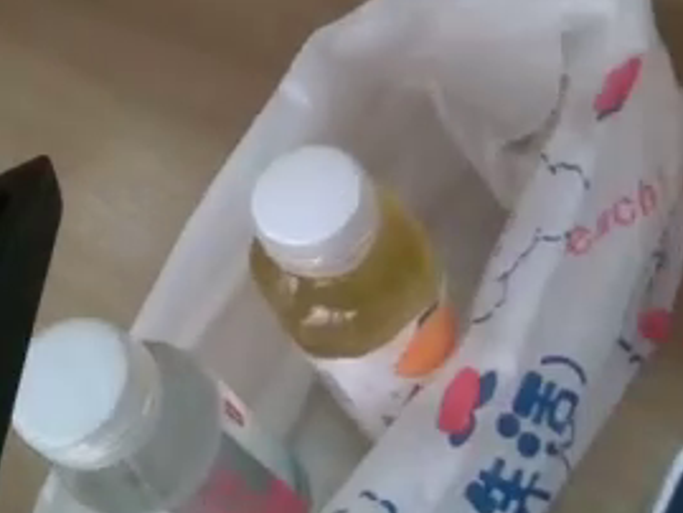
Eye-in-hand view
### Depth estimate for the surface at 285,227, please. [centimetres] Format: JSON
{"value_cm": 26}

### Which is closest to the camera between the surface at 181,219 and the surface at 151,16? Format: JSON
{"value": "surface at 181,219"}

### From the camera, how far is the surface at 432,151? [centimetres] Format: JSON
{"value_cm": 45}

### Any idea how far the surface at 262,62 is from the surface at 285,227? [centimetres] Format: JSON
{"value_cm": 31}

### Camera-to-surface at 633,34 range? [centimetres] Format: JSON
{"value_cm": 33}

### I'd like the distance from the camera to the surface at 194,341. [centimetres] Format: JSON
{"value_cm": 37}

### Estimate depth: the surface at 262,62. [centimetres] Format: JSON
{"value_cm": 55}

